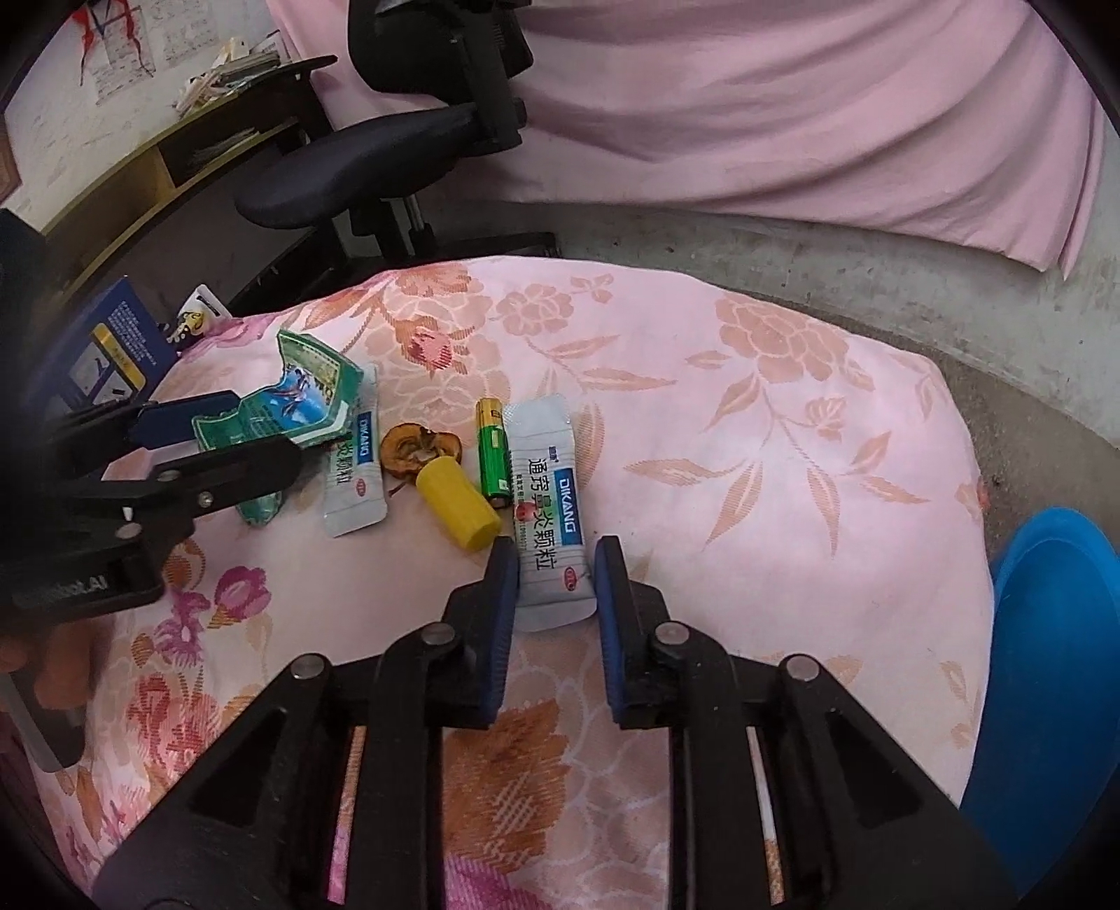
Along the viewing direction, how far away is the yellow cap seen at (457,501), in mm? Roughly 131 mm
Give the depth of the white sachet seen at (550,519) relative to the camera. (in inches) Roughly 5.1 in
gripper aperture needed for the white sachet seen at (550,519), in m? Roughly 0.021 m
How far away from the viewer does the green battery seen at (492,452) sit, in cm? Roughly 14.7 cm
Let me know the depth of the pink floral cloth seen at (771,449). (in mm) Roughly 138 mm
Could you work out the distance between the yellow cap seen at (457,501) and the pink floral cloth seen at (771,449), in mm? Roughly 108 mm
